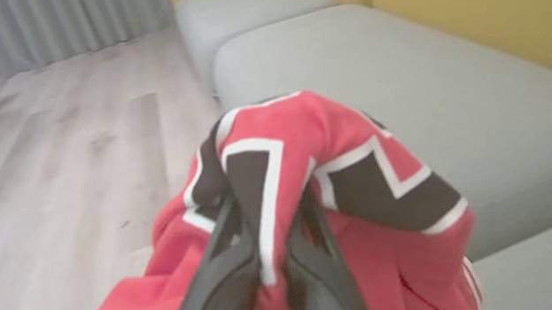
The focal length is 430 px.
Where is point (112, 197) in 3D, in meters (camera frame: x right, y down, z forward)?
(-0.546, 0.142, 1.440)

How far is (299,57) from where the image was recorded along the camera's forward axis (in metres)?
1.10

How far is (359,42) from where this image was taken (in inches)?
43.29

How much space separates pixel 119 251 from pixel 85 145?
2.672 ft

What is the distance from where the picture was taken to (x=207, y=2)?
6.573 ft

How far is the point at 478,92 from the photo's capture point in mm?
766

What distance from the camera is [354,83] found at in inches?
35.12

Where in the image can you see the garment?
(384, 244)

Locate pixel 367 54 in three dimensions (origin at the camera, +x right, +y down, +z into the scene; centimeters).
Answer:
(21.3, -23.4, 101.1)

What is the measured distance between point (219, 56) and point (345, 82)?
2.086ft

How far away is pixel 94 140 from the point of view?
1867 millimetres

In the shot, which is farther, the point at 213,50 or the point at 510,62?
the point at 213,50

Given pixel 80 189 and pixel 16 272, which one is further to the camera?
pixel 80 189

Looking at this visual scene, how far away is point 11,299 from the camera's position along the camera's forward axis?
111.9 centimetres

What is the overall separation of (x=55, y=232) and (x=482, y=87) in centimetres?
125.2

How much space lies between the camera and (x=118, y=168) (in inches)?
62.75

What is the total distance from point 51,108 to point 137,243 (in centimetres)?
150.5

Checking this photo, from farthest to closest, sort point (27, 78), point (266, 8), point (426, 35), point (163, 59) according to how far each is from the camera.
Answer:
point (27, 78) > point (163, 59) > point (266, 8) > point (426, 35)
